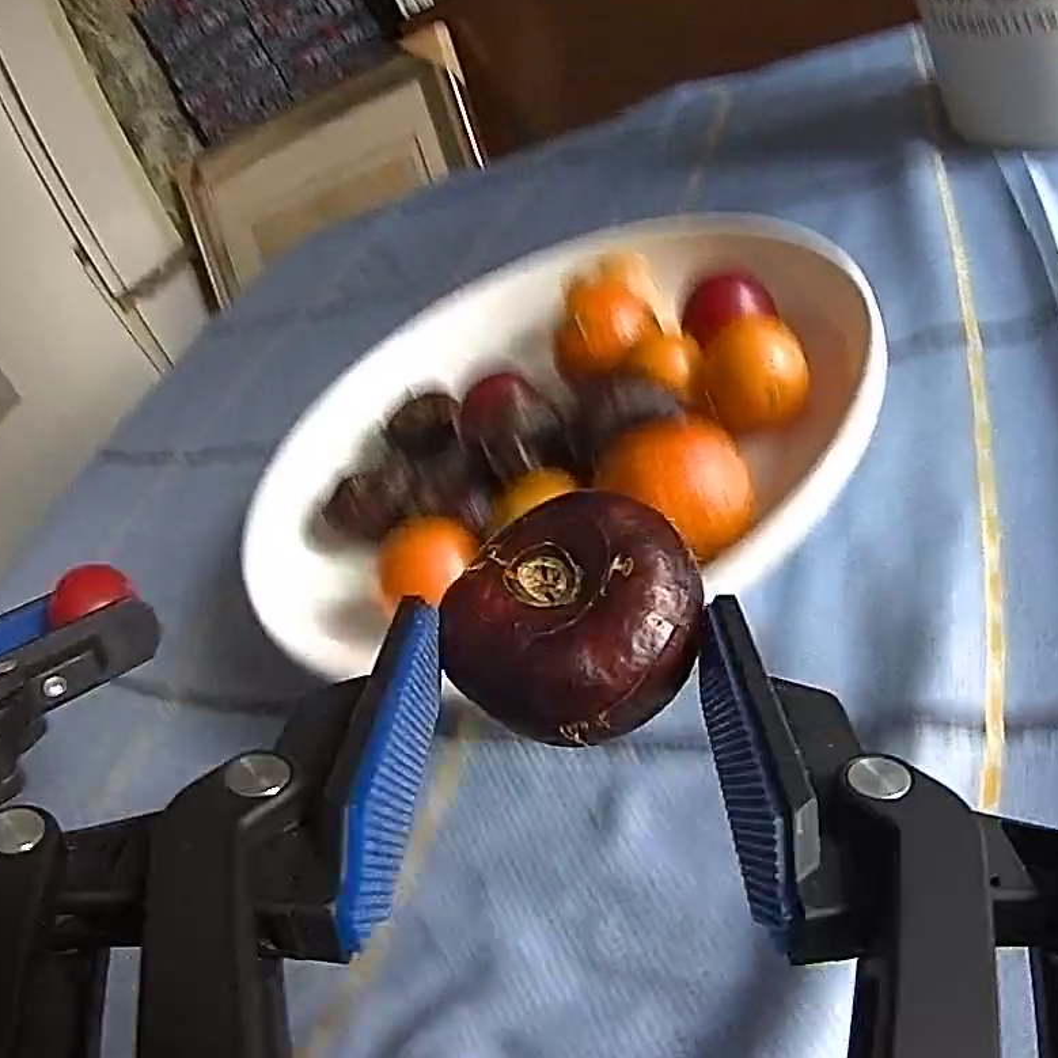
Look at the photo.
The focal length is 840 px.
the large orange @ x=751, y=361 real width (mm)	37
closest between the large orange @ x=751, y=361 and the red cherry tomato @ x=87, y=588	red cherry tomato
